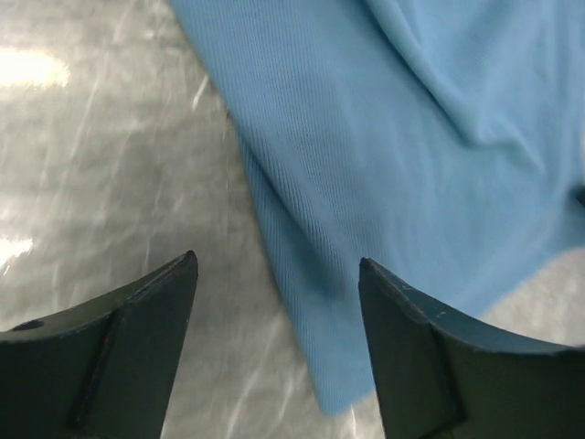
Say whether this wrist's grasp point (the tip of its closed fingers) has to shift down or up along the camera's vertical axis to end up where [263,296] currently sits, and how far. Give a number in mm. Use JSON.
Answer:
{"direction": "down", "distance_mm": 20}

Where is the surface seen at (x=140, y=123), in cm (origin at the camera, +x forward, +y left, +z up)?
(13.7, 5.8, 3.8)

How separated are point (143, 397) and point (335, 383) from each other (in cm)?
14.7

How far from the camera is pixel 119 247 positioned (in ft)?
0.47

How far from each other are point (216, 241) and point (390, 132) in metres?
0.11

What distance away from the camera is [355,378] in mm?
224

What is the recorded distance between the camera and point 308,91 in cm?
16.7

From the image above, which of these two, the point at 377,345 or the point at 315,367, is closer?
the point at 377,345

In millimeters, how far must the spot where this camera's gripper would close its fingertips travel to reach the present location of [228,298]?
37

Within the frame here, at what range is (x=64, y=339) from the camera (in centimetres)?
6.4

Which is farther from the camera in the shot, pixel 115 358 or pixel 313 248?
pixel 313 248

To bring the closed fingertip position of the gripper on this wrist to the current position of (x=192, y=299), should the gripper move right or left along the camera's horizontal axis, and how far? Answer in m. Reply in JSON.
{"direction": "left", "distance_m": 0.033}

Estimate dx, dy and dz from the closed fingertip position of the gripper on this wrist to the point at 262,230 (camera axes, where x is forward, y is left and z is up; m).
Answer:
(0.022, 0.008, 0.013)

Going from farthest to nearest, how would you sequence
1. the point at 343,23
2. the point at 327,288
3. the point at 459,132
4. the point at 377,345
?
the point at 459,132 > the point at 327,288 > the point at 343,23 > the point at 377,345

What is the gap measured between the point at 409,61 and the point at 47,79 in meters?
0.17

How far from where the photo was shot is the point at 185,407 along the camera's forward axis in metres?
0.17

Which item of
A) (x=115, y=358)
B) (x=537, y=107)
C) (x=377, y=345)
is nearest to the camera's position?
(x=115, y=358)

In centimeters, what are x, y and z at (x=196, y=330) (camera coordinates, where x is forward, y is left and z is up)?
(16.7, 4.4, -5.1)

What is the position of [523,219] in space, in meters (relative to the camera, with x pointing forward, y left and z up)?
(0.275, -0.180, 0.002)

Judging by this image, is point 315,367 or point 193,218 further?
point 315,367

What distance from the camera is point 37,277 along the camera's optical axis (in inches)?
5.20

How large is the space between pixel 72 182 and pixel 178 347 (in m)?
0.07

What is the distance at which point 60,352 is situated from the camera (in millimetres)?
63

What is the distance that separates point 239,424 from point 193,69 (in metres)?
0.18

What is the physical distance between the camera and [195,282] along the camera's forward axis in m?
0.15

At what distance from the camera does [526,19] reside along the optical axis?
0.23 meters

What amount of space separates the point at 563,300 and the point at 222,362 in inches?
13.09
